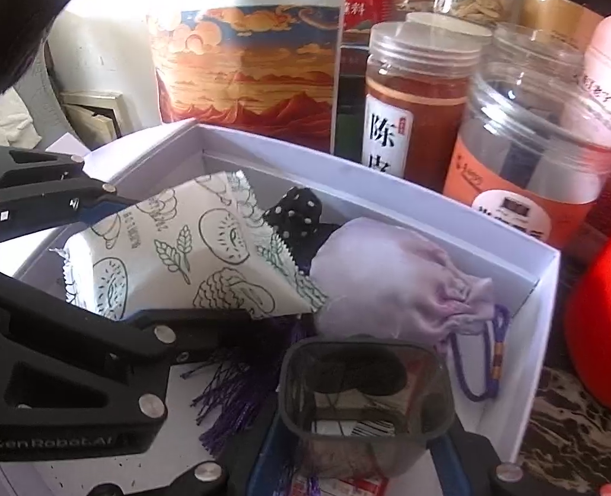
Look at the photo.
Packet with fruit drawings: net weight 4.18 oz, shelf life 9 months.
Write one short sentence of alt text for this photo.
A robot gripper reaches over an open box holding a printed packet and a drawstring pouch, with jars behind it.
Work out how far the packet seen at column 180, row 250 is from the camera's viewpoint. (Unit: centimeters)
12.3 cm
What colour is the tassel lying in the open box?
Purple
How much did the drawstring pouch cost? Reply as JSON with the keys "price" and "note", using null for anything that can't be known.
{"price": null, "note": "The photo doesn't show what the pouch cost."}
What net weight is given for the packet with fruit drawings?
4.18 oz
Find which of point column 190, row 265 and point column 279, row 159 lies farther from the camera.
point column 279, row 159
